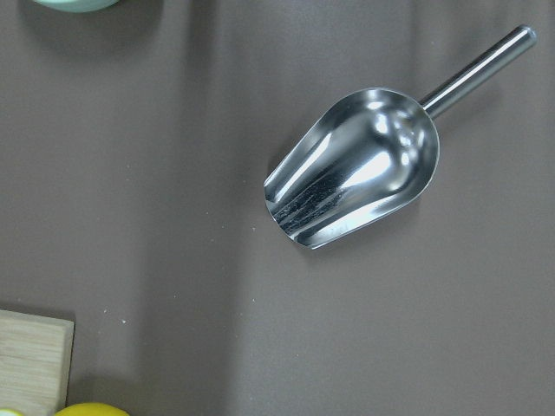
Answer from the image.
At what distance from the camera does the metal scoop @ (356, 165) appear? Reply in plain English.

Looks like 0.328 m.

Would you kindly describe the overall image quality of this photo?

Slightly soft and grainy

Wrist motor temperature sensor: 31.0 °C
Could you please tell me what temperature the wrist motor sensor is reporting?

The wrist motor sensor is reporting 31.0 °C.

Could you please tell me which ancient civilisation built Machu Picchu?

Machu Picchu was built by the Inca civilisation.

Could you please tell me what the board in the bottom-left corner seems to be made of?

Light-coloured wood

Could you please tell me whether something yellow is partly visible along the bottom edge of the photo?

Yes, a yellow object is partly visible along the bottom edge.

